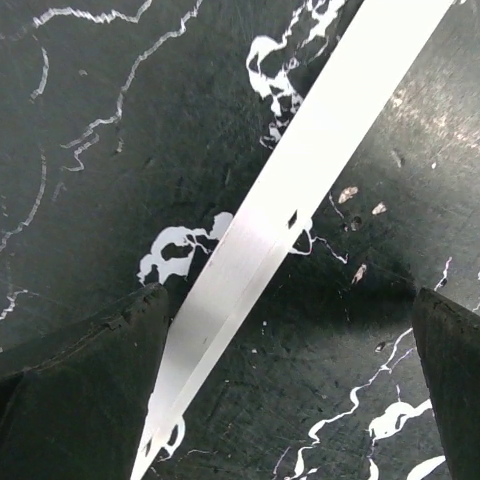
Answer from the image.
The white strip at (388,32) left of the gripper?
no
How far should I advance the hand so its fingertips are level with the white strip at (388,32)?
4.9 cm
